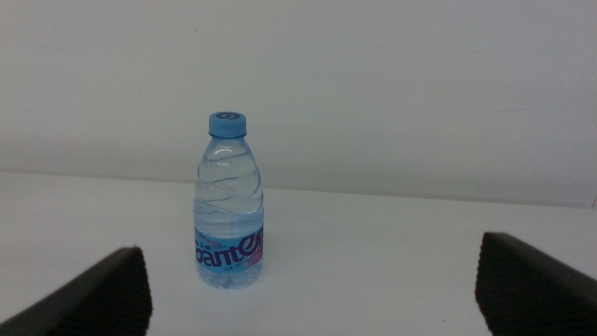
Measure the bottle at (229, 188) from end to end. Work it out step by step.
True size ≈ 16.4 cm
Opposite edges: (229, 112), (229, 287)
Size in the image = 287 − 112 = 175 px
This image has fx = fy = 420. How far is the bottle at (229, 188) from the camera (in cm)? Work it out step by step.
Distance from the camera = focal length × true size ÷ size in the image = 420 × 16.4 ÷ 175 = 39.4 cm
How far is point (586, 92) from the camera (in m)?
0.586
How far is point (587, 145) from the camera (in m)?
0.621
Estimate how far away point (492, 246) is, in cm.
10.9
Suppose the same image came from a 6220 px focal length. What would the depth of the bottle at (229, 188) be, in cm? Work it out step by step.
Distance from the camera = focal length × true size ÷ size in the image = 6220 × 16.4 ÷ 175 = 582.9 cm
